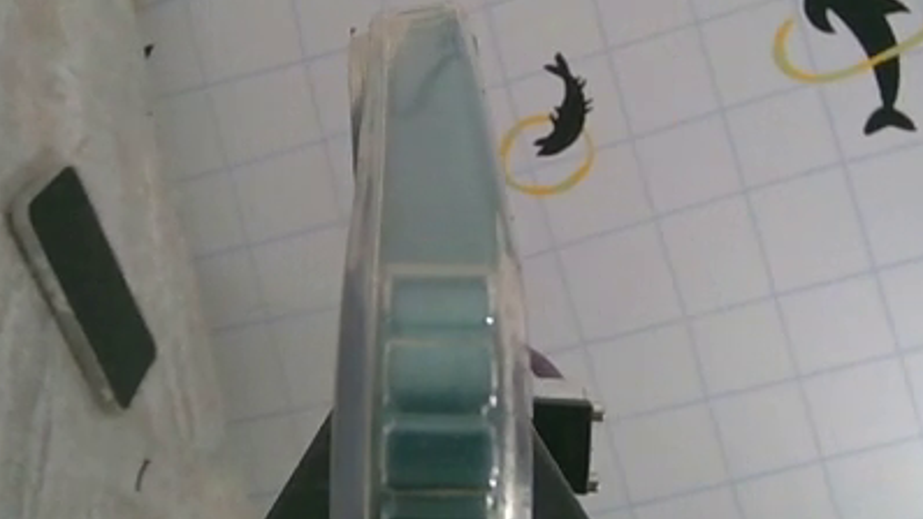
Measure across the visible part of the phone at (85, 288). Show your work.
Actual span ≈ 14.6 cm
Endpoints: (36, 183), (134, 393)
Apparent span = √((134 - 36)² + (393 - 183)²) = 232 px
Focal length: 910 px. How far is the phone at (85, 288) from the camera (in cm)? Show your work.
Distance from the camera = focal length · actual span / apparent span = 910 · 14.6 / 232 = 57.3 cm
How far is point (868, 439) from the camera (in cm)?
70.3
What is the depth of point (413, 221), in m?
0.072
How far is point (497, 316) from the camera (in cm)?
6.6
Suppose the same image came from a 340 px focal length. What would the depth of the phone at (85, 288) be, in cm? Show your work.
Distance from the camera = focal length · actual span / apparent span = 340 · 14.6 / 232 = 21.4 cm
